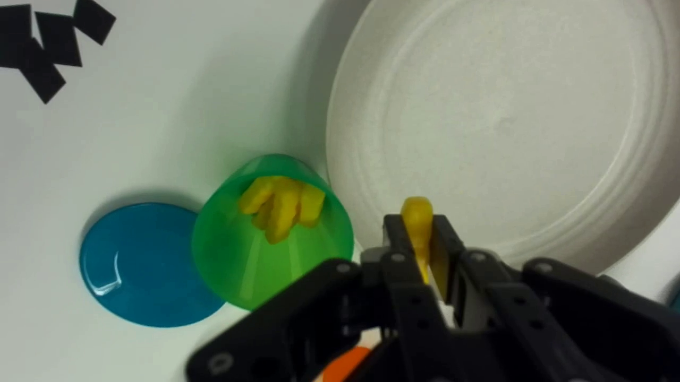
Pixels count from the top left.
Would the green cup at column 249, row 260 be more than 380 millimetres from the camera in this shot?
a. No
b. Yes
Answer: a.
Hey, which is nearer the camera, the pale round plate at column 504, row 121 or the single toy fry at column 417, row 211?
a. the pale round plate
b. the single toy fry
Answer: b.
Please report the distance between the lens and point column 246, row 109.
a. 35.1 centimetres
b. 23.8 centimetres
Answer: b.
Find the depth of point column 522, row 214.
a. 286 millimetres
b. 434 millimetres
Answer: a.
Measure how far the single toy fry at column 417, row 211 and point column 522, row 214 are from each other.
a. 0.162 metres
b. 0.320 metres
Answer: a.
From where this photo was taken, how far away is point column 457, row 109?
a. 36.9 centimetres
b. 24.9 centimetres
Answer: b.
